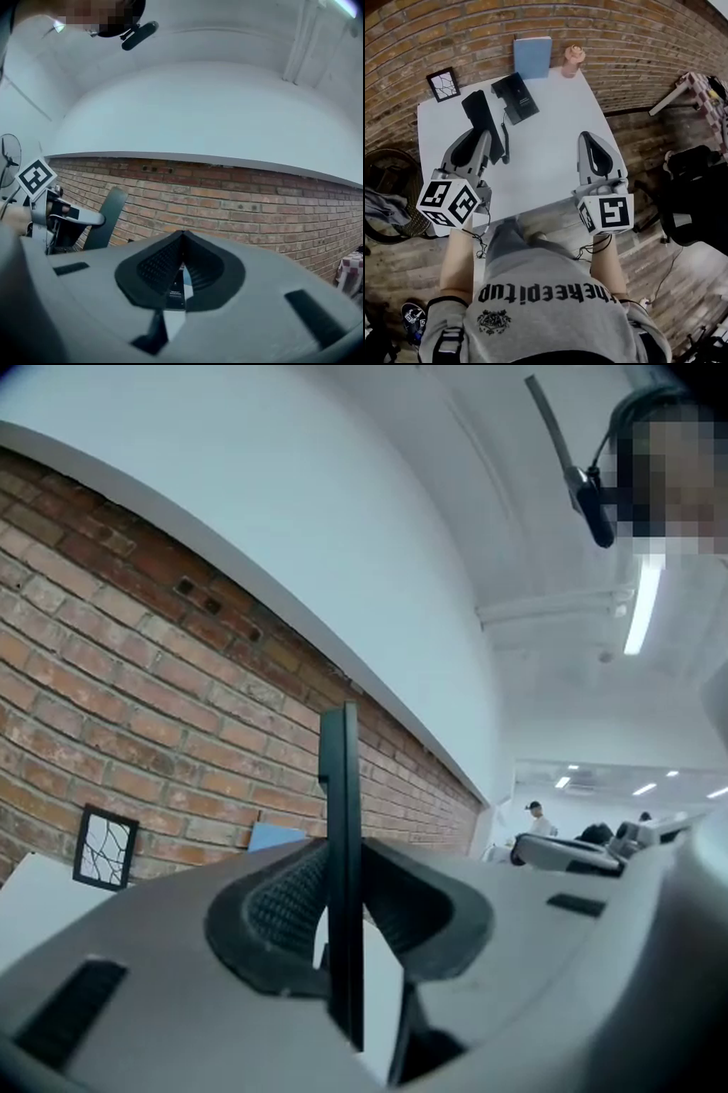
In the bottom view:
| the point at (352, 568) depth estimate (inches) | 19.8 |
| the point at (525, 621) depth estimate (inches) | 59.0 |
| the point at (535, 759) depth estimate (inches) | 92.3 |
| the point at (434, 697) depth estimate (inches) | 34.9 |
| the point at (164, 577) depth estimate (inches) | 10.9 |
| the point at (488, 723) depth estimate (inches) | 73.1 |
